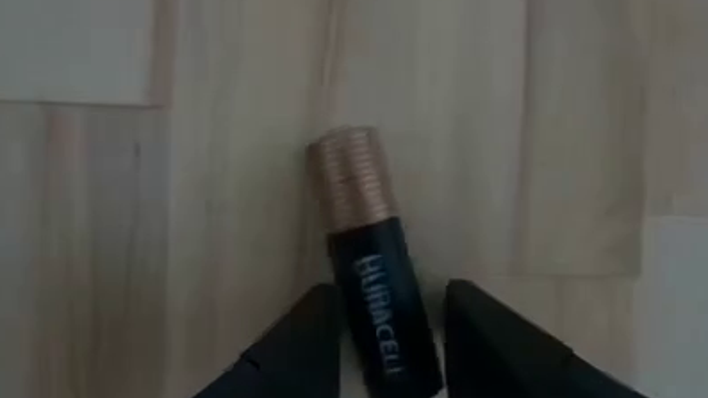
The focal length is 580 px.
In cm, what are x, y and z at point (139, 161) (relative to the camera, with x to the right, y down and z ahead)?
(-3.9, -0.7, 10.3)

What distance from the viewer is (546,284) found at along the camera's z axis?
109 millimetres

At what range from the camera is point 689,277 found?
0.367 ft

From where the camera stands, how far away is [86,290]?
10.2 centimetres

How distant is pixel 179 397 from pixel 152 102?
5.4 centimetres

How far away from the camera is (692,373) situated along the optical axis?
11.2 centimetres

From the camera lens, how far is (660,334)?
11.1 centimetres

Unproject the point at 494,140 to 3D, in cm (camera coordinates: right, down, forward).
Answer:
(2.6, -1.1, 10.9)

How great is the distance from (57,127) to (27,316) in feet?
0.114

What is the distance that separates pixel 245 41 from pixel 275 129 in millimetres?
17

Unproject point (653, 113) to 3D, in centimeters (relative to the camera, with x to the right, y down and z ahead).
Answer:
(5.6, -1.6, 11.2)

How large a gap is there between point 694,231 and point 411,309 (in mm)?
57

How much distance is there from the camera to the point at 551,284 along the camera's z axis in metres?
0.110

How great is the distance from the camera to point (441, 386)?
10.2cm

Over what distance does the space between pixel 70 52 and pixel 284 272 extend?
0.182 feet

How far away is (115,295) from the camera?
0.103m

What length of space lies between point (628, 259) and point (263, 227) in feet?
0.224

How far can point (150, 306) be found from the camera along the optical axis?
0.339 ft
